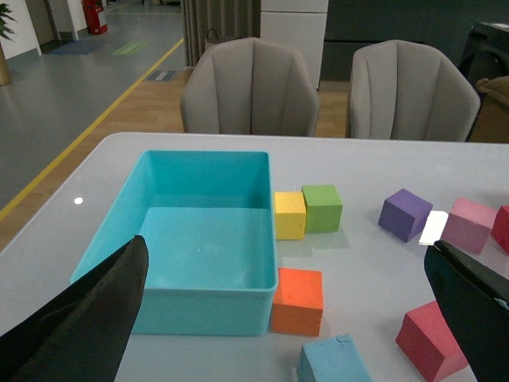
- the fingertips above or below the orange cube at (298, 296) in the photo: above
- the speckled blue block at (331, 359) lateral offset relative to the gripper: right: 7.5 cm
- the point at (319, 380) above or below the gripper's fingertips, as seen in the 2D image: below
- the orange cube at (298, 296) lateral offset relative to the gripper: right: 4.9 cm
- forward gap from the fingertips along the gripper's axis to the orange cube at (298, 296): 22.3 cm
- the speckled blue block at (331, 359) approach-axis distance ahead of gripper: 14.2 cm
